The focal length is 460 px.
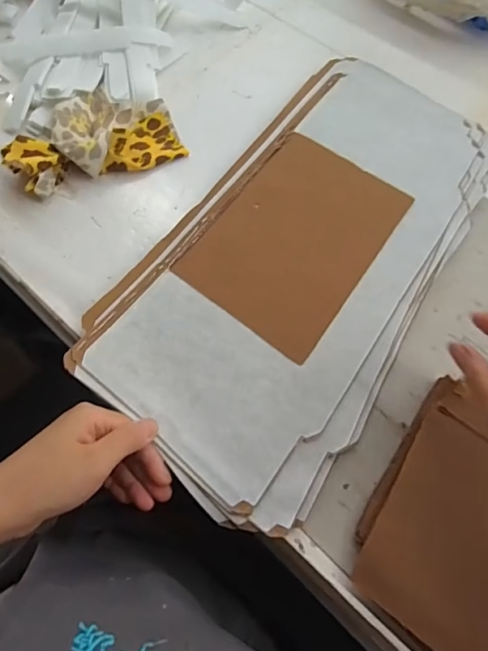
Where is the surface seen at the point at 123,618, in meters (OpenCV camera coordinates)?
(-0.060, 0.136, 0.246)

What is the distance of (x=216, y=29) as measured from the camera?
1.681 feet

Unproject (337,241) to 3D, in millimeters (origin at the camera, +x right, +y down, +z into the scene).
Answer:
(84, -80, 428)

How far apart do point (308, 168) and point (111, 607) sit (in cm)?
37.8

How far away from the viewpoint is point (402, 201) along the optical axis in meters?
0.450

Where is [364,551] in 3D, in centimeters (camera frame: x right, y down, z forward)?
(7.6, 14.4, 35.8)

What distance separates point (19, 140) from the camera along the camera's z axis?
39.9 centimetres

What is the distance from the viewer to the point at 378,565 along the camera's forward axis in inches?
13.92

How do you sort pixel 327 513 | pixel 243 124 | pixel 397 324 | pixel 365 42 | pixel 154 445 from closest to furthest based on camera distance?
pixel 154 445 → pixel 327 513 → pixel 397 324 → pixel 243 124 → pixel 365 42

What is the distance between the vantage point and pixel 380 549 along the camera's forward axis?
0.355 meters

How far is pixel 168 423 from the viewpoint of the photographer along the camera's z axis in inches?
13.93

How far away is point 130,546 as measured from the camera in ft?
1.379

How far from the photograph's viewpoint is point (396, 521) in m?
0.360

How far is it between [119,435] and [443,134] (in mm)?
431

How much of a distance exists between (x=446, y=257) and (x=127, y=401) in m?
0.309

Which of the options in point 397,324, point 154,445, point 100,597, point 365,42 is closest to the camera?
point 100,597

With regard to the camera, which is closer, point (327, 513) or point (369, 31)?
point (327, 513)

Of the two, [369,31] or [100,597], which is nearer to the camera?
[100,597]

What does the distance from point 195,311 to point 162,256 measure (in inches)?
2.38

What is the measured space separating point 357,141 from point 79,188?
11.33 inches

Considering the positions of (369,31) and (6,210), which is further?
(369,31)

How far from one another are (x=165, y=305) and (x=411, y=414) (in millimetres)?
213

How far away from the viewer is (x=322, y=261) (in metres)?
0.419
